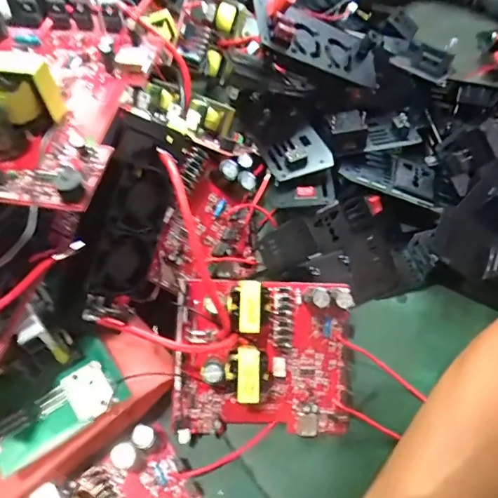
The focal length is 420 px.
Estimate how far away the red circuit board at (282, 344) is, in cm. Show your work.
Edges: (174, 358), (351, 359)
Actual span ≈ 12.5 cm
Span in pixels = √((351 - 174)² + (359 - 358)²) = 177 px
Distance from the camera = focal length × actual span / span in pixels = 420 × 12.5 / 177 = 29.7 cm
